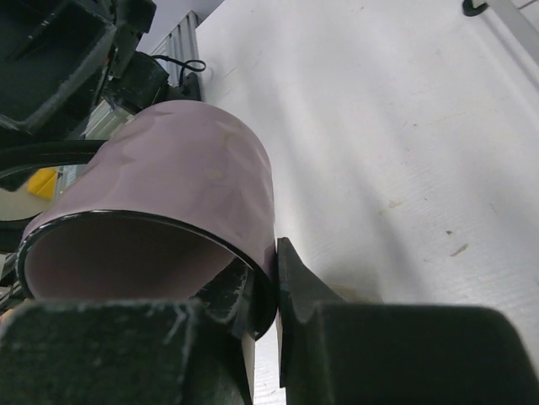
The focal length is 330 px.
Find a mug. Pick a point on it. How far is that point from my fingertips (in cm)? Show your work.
Where the fingertips would meet: at (267, 243), depth ~ 14.9 cm
Mug: at (171, 202), depth ~ 9.4 cm
Ahead = object depth - fingertip depth = 9.4 - 14.9 = -5.5 cm
Right of the fingertips ~ -2.7 cm
Down from the fingertips ~ -1.8 cm
Total distance = sqrt(ahead**2 + right**2 + down**2) = sqrt((-5.5)**2 + (-2.7)**2 + (-1.8)**2) = 6.4 cm
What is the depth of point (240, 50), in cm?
54.4
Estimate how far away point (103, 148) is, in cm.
12.4
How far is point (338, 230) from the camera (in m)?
0.328
